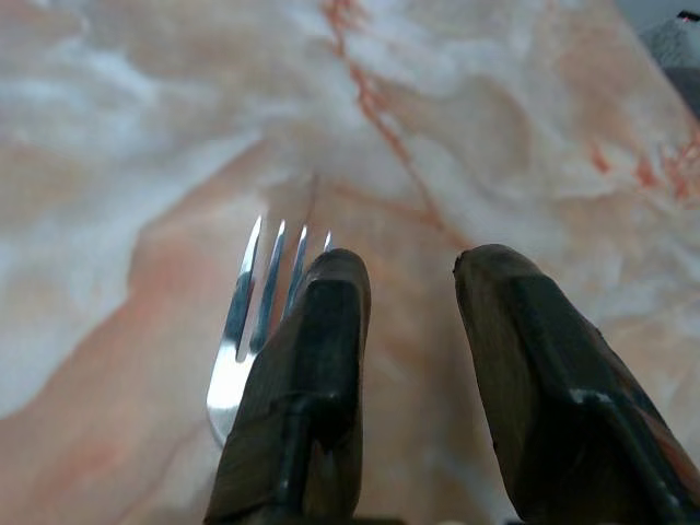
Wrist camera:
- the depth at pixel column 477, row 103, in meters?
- 0.194m.
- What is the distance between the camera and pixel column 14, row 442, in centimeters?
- 8.9cm.
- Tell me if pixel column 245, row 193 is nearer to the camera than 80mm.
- No.
